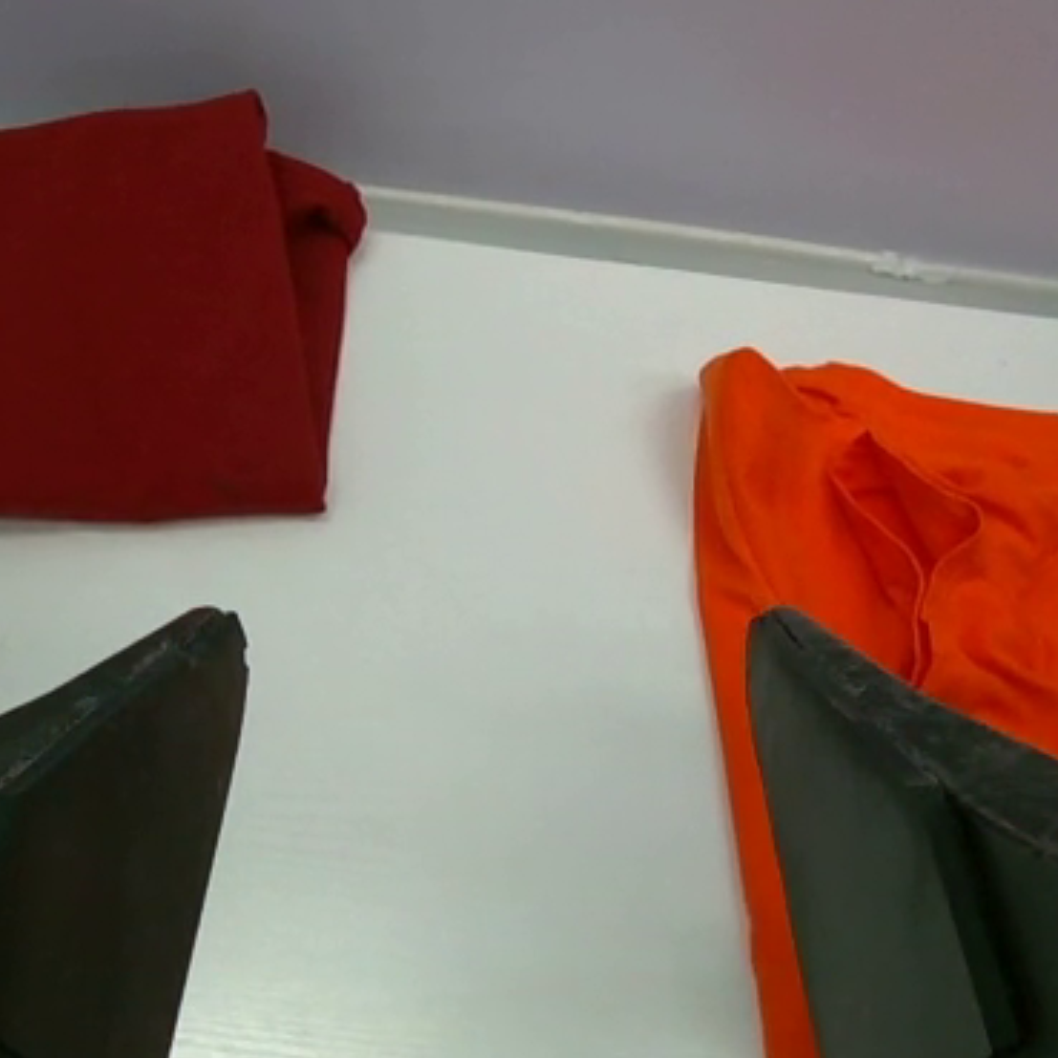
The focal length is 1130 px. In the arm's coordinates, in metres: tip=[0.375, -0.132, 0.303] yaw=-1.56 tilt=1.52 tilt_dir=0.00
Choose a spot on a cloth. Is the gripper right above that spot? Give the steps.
Cloth: pixel (78, 316)
Going straight down, the gripper lands at: (419, 1046)
Offset right in the picture ~ -0.167 m
Offset up in the picture ~ 0.280 m
Picture right, in the arm's axes = (cos(yaw), sin(yaw)) = (cos(-1.56), sin(-1.56)) = (0.011, -1.000)
Picture up, in the arm's axes = (-sin(yaw), cos(yaw)) = (1.000, 0.011)
Move = offset right * picture right + offset up * picture up = -0.167 * (0.011, -1.000) + 0.280 * (1.000, 0.011) = (0.278, 0.170) m
Target = tip + move = (0.375, -0.132) + (0.278, 0.170) = (0.653, 0.038) m
Length of the move = sqrt(0.278**2 + 0.170**2) = 0.326 m
Lined up (within 0.02 m)? 0.326 >= 0.02, so no
